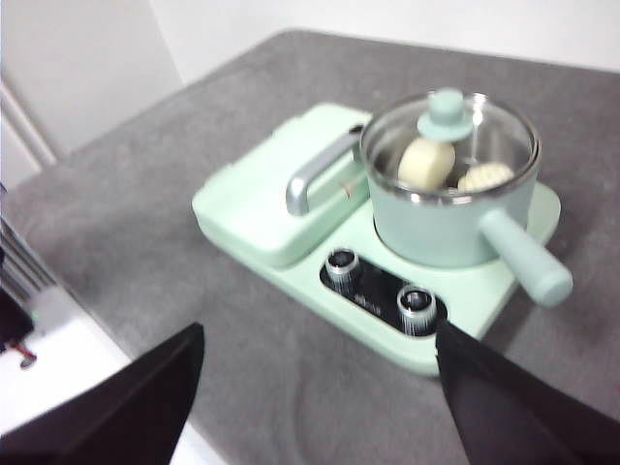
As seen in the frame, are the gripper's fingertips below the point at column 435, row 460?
no
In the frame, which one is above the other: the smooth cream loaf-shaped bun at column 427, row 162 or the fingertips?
the smooth cream loaf-shaped bun at column 427, row 162
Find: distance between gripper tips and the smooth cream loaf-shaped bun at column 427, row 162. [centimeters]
33.7 centimeters
